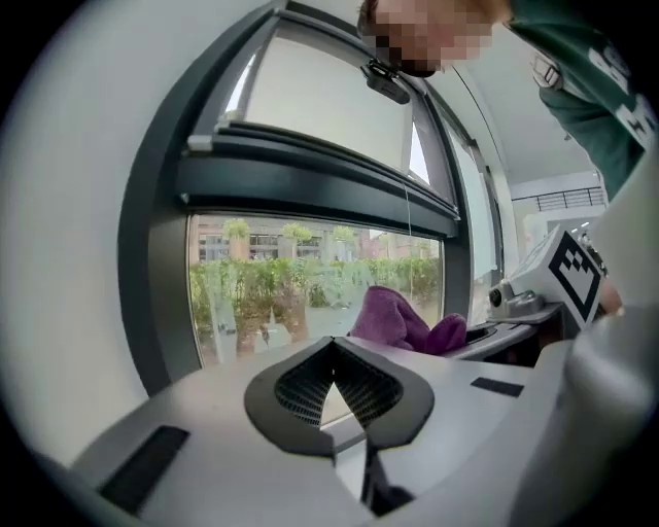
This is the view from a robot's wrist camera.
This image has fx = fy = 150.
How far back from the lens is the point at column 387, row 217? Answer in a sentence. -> The estimated depth of the point at column 387, row 217 from the camera is 31.4 cm.
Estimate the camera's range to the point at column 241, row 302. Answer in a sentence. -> The distance between the camera and the point at column 241, row 302 comes out to 25.4 cm.
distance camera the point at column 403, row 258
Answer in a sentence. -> The z-distance from the camera to the point at column 403, row 258 is 47.1 cm.
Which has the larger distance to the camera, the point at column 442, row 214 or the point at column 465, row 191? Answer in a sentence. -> In this photo, of the point at column 442, row 214 and the point at column 465, row 191, the more distant one is the point at column 465, row 191.
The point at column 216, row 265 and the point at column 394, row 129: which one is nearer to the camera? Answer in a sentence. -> Out of the point at column 216, row 265 and the point at column 394, row 129, closest to the camera is the point at column 216, row 265.
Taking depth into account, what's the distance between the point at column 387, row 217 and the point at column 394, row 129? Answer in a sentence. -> The distance separating the point at column 387, row 217 and the point at column 394, row 129 is roughly 69.6 cm.
